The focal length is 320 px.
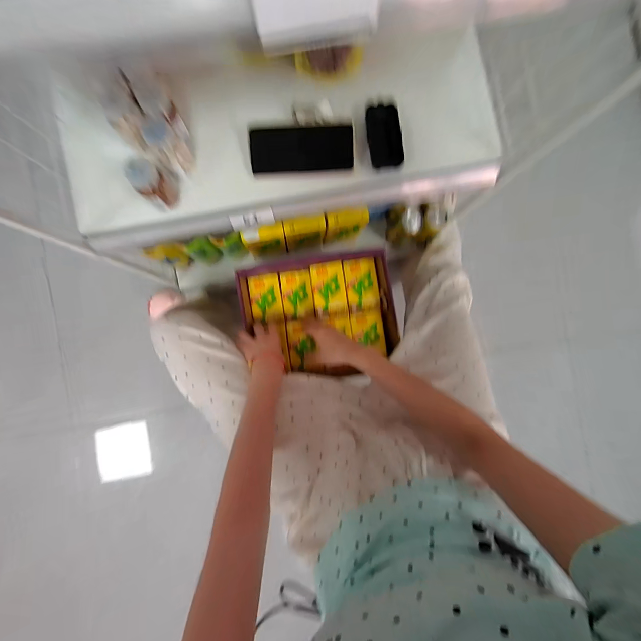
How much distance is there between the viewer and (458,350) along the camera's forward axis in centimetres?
57.4

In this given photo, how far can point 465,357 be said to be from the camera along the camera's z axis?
565 mm

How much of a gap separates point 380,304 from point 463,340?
0.562 ft

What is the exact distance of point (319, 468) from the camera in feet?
1.515

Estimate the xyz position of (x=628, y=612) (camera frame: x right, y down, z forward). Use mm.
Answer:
(165, 156, 172)

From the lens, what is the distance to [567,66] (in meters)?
0.415

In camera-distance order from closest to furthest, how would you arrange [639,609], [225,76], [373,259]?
[639,609] < [225,76] < [373,259]

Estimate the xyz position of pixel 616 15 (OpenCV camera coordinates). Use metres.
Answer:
(0.321, -0.331, 0.348)

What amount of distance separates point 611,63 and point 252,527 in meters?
0.642

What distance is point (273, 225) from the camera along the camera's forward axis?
0.702 metres

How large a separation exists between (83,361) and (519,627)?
121.5cm

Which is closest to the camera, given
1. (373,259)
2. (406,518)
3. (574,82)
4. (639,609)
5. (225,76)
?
(639,609)

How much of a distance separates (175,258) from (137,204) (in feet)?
0.906

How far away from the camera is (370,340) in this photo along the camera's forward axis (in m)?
0.667

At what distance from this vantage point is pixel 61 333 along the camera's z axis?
0.986 metres

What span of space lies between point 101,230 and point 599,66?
69.1cm

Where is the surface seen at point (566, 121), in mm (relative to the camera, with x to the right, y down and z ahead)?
(330, -267, 431)

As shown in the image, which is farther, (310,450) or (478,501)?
(310,450)

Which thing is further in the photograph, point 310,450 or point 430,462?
point 310,450

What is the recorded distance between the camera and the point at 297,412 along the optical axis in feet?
1.615

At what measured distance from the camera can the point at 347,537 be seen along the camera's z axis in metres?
0.385

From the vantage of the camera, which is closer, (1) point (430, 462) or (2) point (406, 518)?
(2) point (406, 518)

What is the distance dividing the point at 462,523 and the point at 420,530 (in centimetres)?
4.7
